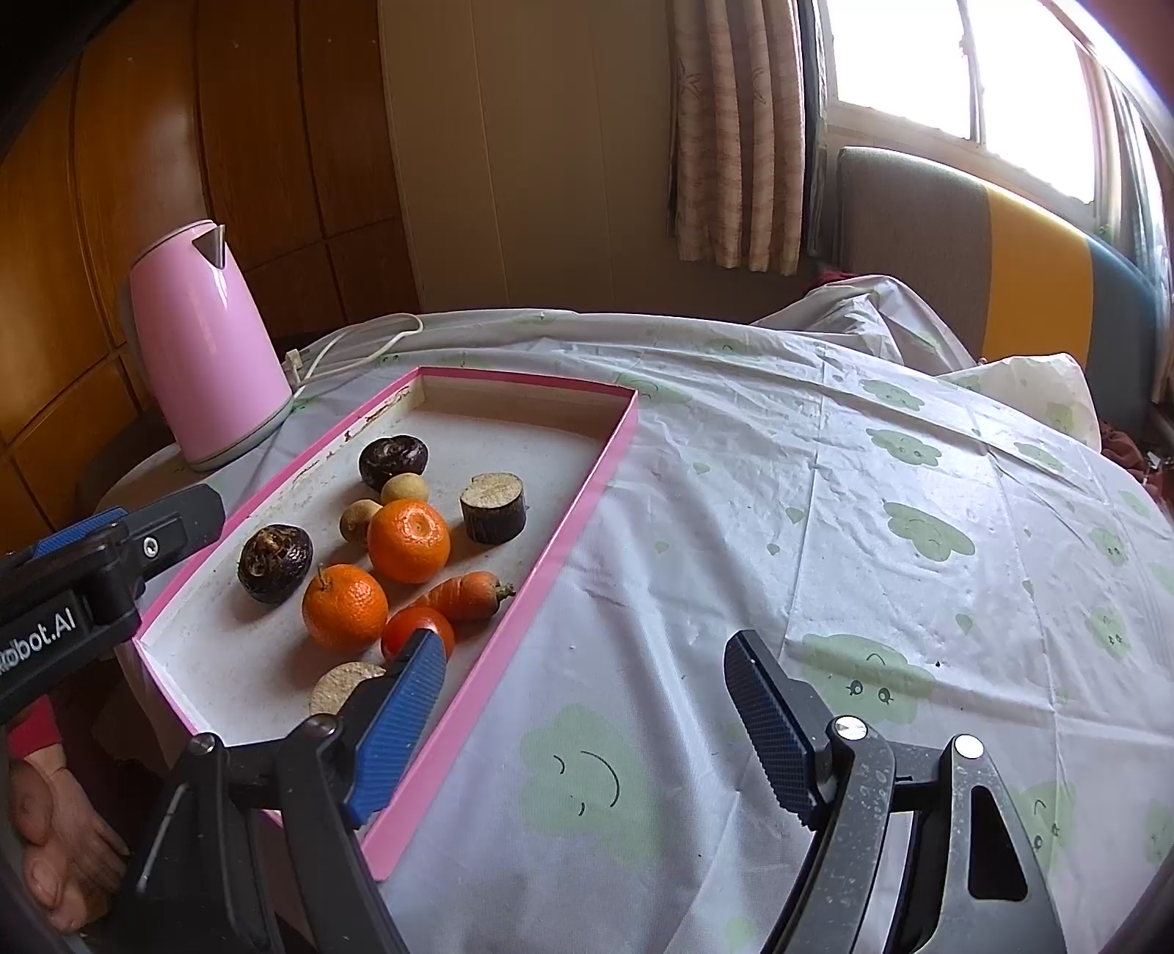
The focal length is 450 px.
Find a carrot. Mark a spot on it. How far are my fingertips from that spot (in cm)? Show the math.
Where the fingertips would meet: at (587, 636), depth ~ 12.9 cm
Carrot: at (475, 594), depth ~ 18.1 cm
Ahead = object depth - fingertip depth = 18.1 - 12.9 = 5.2 cm
Right of the fingertips ~ -4.6 cm
Down from the fingertips ~ -0.2 cm
Distance = sqrt(ahead**2 + right**2 + down**2) = sqrt(5.2**2 + (-4.6)**2 + (-0.2)**2) = 6.9 cm
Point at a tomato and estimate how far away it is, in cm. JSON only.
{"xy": [417, 617], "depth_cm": 16.6}
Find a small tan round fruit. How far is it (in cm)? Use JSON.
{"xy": [405, 485], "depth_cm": 23.1}
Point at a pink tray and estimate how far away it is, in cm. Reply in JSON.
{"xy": [238, 667], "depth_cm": 16.6}
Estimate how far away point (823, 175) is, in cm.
75.9
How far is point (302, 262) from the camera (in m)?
1.042
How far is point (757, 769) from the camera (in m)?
0.135
